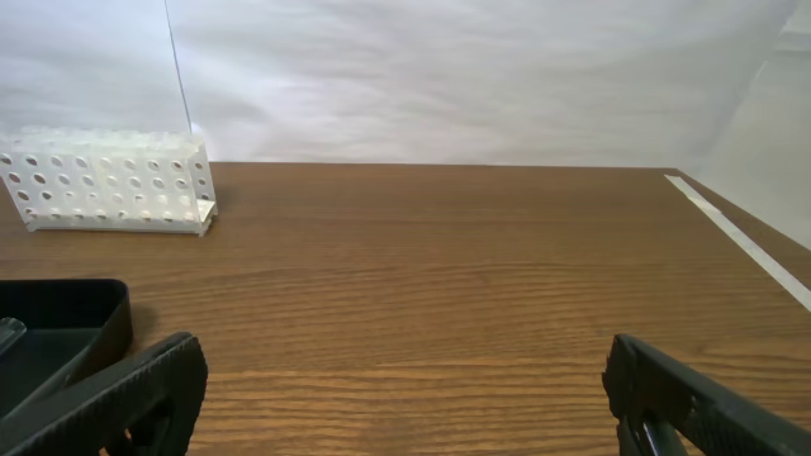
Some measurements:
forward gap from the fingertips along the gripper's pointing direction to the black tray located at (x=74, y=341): 124 mm
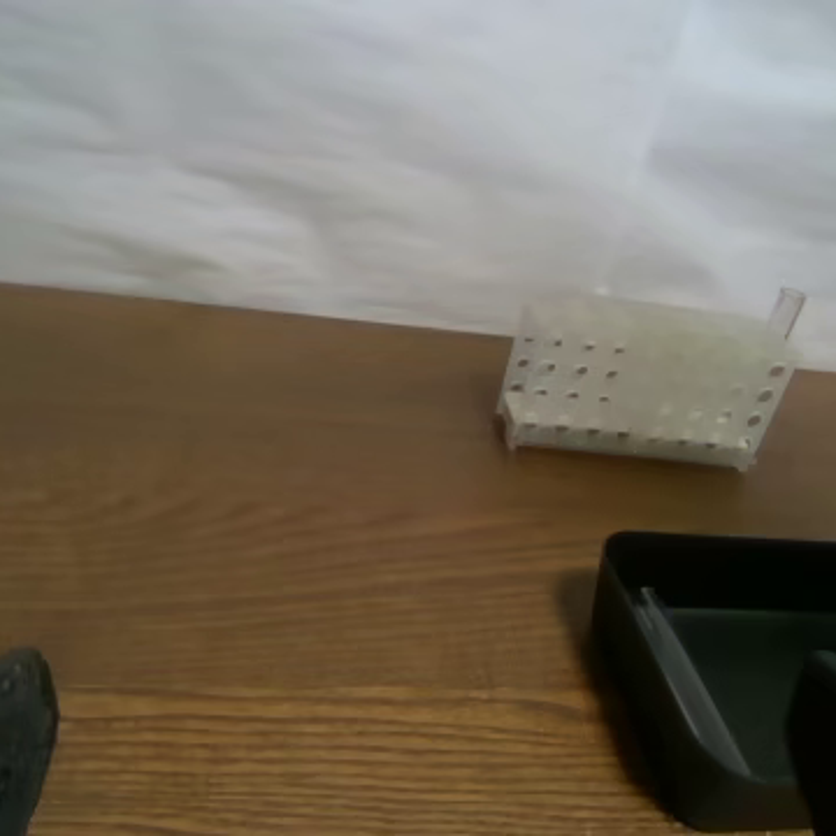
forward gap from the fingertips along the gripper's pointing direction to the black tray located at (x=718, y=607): 237 mm
